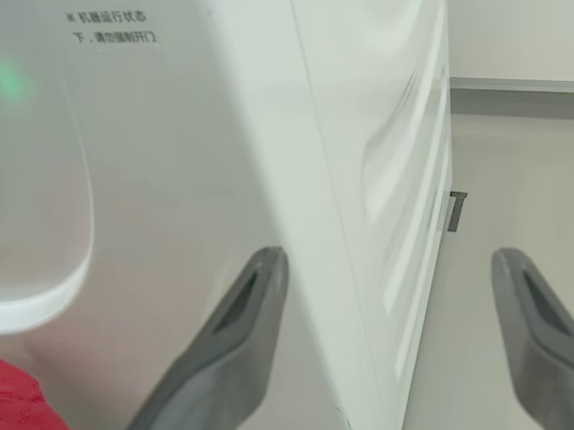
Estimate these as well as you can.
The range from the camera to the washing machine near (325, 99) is 24.2 cm.
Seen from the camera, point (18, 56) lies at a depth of 22.1 cm.
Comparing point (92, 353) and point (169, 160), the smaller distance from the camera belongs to point (169, 160).
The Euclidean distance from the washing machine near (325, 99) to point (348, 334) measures 13.5 cm.
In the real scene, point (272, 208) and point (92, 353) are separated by 20.4 cm, point to point.
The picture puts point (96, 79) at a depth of 18.9 cm.
